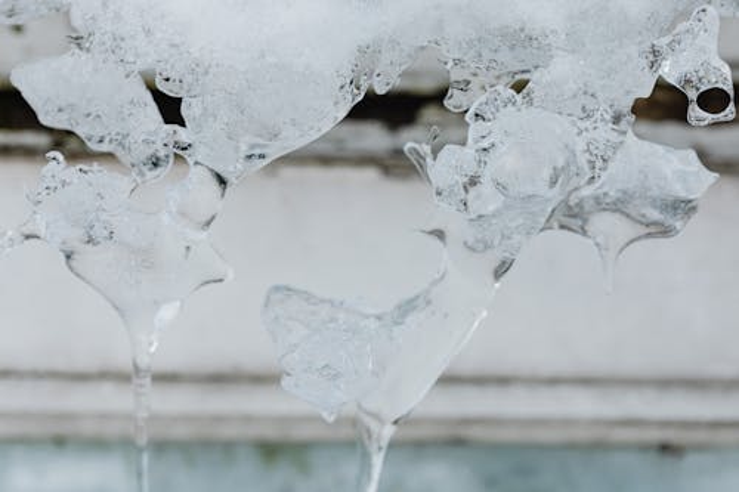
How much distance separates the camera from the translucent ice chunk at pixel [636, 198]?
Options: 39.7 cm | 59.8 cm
59.8 cm
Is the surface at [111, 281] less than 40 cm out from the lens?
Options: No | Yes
No
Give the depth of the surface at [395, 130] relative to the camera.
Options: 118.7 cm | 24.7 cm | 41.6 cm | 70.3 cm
70.3 cm
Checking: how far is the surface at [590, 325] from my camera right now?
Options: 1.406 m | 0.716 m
0.716 m
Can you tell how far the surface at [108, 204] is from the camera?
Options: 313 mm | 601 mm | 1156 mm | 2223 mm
601 mm
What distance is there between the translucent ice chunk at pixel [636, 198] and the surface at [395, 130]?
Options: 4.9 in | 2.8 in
4.9 in
